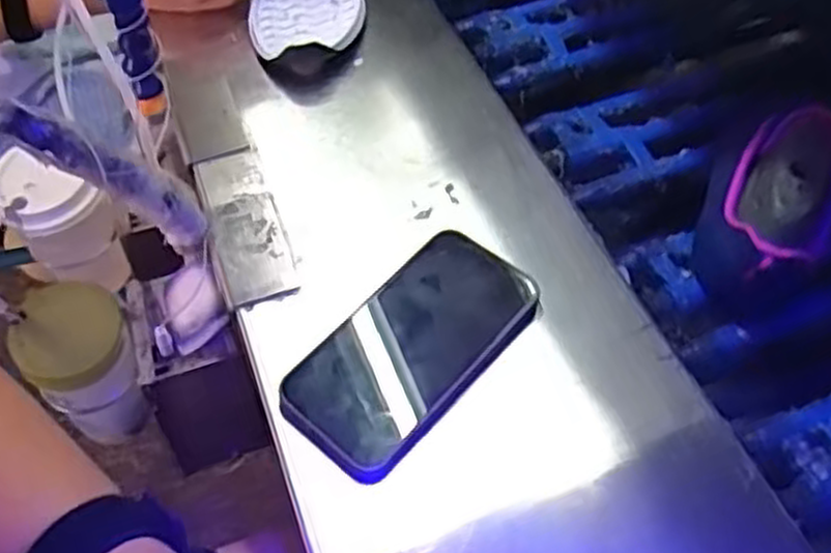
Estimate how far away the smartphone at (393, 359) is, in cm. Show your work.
Opposite edges: (497, 255), (315, 447)
Real size across the line of sight ~ 15.8 cm
Size in the image = sqrt((497 - 315)**2 + (447 - 255)**2) = 265 px
Focal length ~ 830 px
Distance from the camera = focal length * real size / size in the image = 830 * 15.8 / 265 = 49.5 cm
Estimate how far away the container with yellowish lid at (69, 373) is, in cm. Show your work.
Opposite edges: (92, 284), (92, 441)
Real size across the line of sight ~ 11.2 cm
Size in the image = 441 - 284 = 157 px
Distance from the camera = focal length * real size / size in the image = 830 * 11.2 / 157 = 59.2 cm
